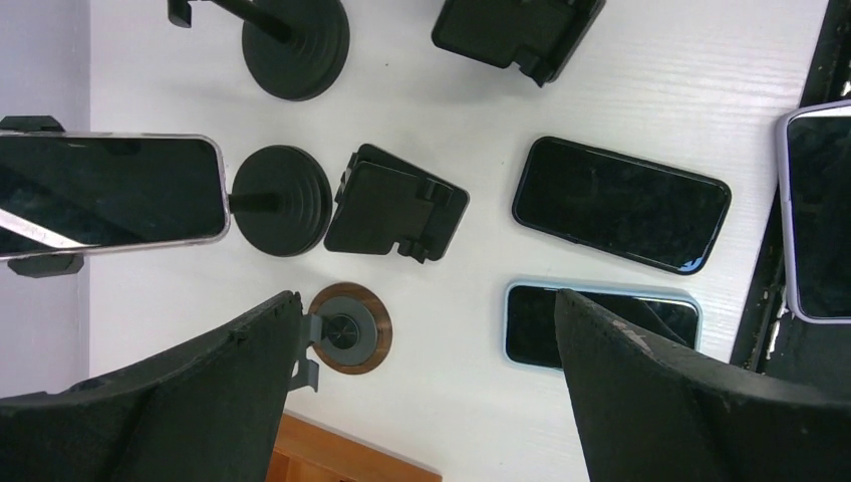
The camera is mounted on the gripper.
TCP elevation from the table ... 23.8cm
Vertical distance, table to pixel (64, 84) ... 2.1cm
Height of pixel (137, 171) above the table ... 17.3cm
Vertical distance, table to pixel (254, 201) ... 4.9cm
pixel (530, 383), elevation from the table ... 0.0cm
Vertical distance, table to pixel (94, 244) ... 20.0cm
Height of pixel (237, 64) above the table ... 0.0cm
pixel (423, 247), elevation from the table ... 2.9cm
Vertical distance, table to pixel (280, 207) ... 1.6cm
